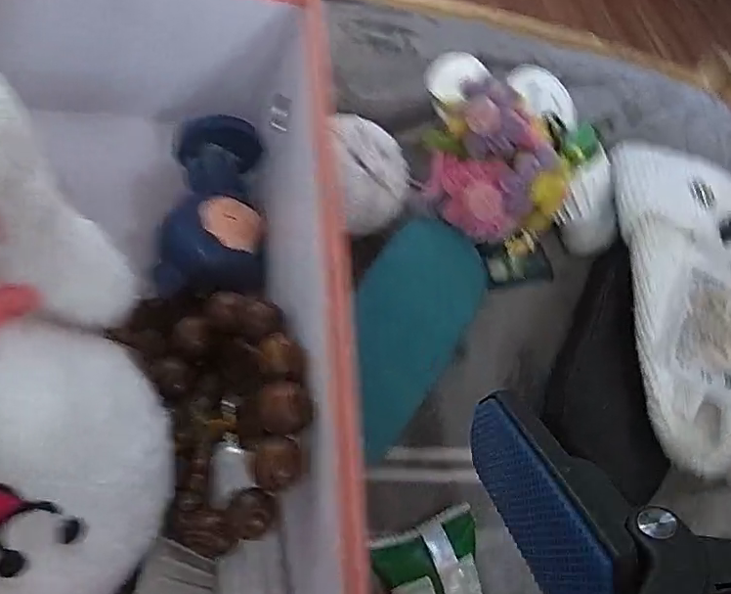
Where along the depth axis is the small blue doll @ (211, 223), counting from the camera? A rough figure will do.

287 mm

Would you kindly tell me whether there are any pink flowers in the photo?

Yes, there are pink flowers in the colourful bunch near the top.

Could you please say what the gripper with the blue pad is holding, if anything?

Nothing that can be seen

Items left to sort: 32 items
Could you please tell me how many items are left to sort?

There are 32 items left to sort.

Checking: how far is the point at (202, 457) from my camera right now? A rough figure will do.

232 mm

Between the teal pouch @ (407, 321) and the spot @ (710, 299), how far is it? A rough figure will do.

209 mm

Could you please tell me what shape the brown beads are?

Round, like small balls

